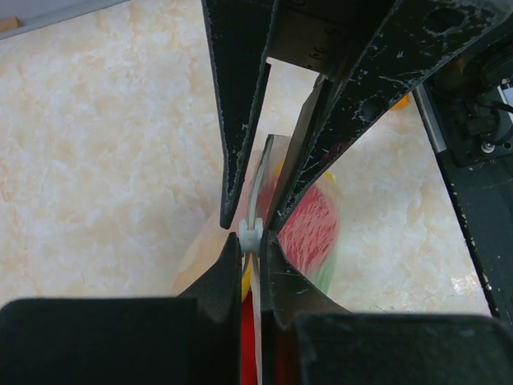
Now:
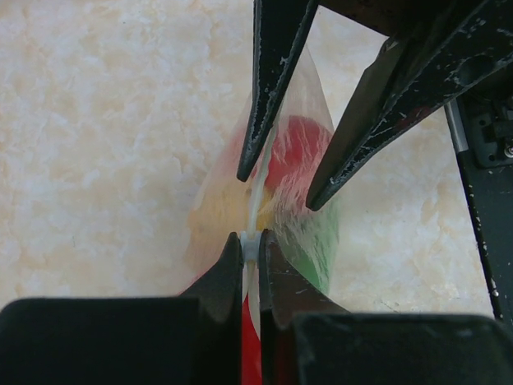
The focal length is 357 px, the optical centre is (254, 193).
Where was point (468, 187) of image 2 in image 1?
[450, 186]
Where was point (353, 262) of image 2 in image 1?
[346, 270]
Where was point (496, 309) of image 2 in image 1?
[490, 303]
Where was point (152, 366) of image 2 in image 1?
on the gripper
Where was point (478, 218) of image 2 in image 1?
[463, 215]
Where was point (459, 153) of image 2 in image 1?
[438, 153]
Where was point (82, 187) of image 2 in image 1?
[86, 226]
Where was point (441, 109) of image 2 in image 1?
[416, 113]
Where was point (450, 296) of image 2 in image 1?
[444, 294]
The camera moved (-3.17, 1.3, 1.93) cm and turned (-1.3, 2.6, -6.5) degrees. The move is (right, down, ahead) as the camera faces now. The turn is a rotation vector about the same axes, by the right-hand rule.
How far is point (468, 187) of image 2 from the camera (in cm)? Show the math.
In image 1: (450, 186)
Lens distortion: small
Corrected for the turn = (450, 186) rotated by (1.3, -2.6, 6.5) degrees = (429, 199)
Shift in x = 429 - 468 = -39 px
Pixels from centre = 429 - 254 = 175 px
Depth = (focal length * move right - pixels from centre * move ahead) / shift = (357 * (-3.17) - 175 * 1.93) / (-39) = (-1131.69 - 337.75) / (-39) = -1469.44 / (-39) = 37.7 cm
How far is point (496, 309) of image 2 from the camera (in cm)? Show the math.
In image 1: (490, 303)
Lens distortion: small
Corrected for the turn = (490, 303) rotated by (1.3, -2.6, 6.5) degrees = (453, 315)
Shift in x = 453 - 496 = -43 px
Pixels from centre = 453 - 254 = 199 px
Depth = (focal length * move right - pixels from centre * move ahead) / shift = (357 * (-3.17) - 199 * 1.93) / (-43) = (-1131.69 - 384.07) / (-43) = -1515.76 / (-43) = 35.3 cm
